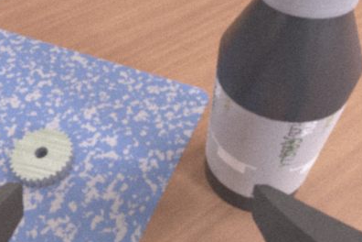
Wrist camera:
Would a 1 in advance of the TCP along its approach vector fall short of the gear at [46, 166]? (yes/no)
Yes
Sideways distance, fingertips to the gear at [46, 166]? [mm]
50 mm left
